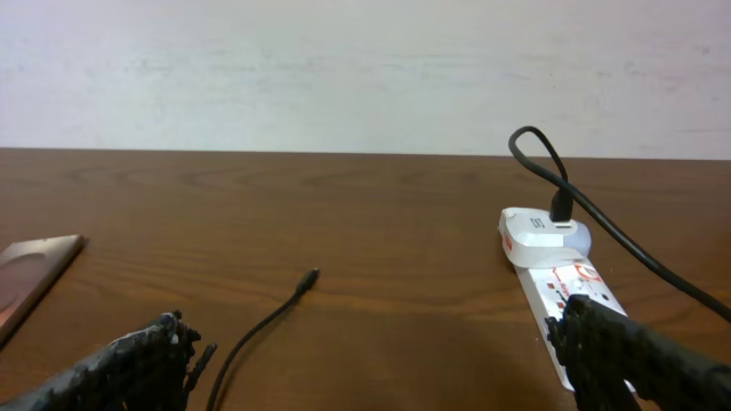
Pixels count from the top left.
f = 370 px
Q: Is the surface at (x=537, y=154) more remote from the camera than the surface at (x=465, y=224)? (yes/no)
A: Yes.
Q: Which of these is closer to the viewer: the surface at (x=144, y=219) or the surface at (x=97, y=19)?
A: The surface at (x=144, y=219).
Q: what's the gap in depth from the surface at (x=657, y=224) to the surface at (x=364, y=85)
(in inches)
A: 5.4 inches.
